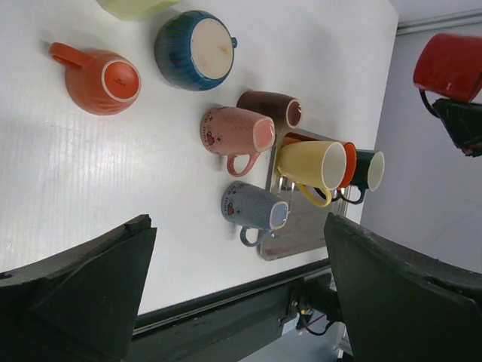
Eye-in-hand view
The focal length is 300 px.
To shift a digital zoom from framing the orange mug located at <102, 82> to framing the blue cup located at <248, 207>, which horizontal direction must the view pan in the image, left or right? right
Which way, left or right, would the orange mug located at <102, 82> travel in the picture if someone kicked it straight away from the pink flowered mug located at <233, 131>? left
